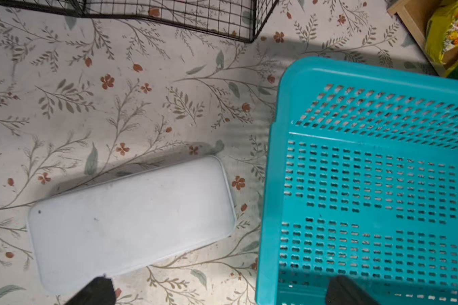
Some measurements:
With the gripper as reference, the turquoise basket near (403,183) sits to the right.
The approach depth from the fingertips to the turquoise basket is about 18.7 cm.
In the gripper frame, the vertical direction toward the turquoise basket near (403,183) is down.
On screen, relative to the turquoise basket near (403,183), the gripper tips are lower.
